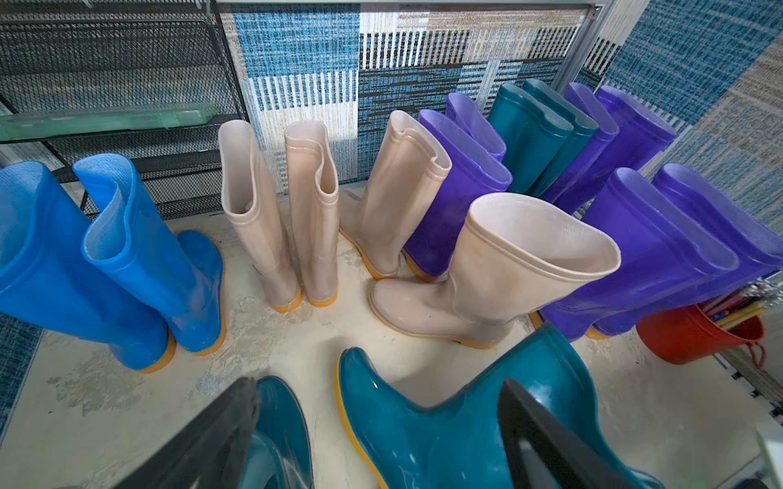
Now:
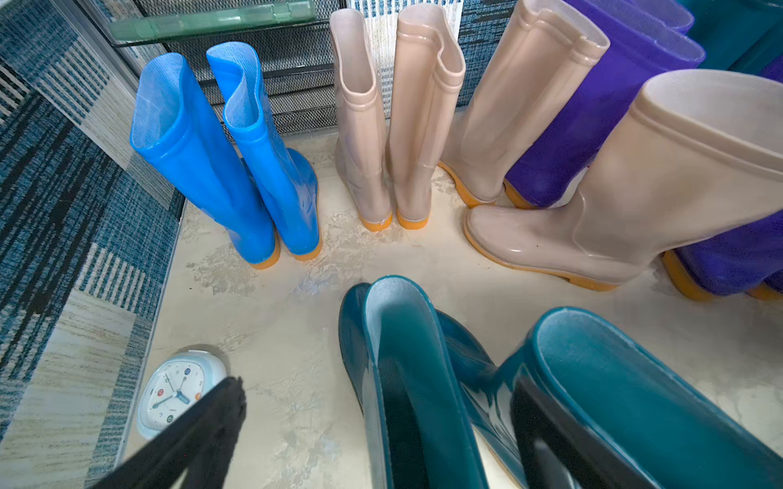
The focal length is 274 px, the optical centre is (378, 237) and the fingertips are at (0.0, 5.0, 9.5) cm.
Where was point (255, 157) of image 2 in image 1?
[123, 281]
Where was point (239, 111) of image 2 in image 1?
[103, 238]
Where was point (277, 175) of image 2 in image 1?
[155, 290]
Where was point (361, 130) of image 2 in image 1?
[249, 239]
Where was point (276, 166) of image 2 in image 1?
[152, 282]
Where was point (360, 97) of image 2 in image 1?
[242, 216]
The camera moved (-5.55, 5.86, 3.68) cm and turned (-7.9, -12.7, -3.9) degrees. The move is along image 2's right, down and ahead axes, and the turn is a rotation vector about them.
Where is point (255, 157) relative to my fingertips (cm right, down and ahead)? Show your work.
In image 1: (123, 281)
Lens distortion: small, but non-square pixels can throw off triangulation
Estimated depth ≈ 26.2 cm
Right of the camera ≈ -11.8 cm
Down from the camera ≈ -7.2 cm
Offset = (right, down, depth) − fingertips = (-11.8, -7.2, 26.2) − (0.0, 5.0, 9.5) = (-11.8, -12.2, 16.7) cm
Between the fingers? no
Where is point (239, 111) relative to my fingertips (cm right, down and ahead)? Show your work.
In image 1: (103, 238)
Lens distortion: small, but non-square pixels can throw off triangulation
Estimated depth ≈ 25.8 cm
Right of the camera ≈ -13.1 cm
Down from the camera ≈ -11.2 cm
Offset = (right, down, depth) − fingertips = (-13.1, -11.2, 25.8) − (0.0, 5.0, 9.5) = (-13.1, -16.2, 16.3) cm
Between the fingers? no
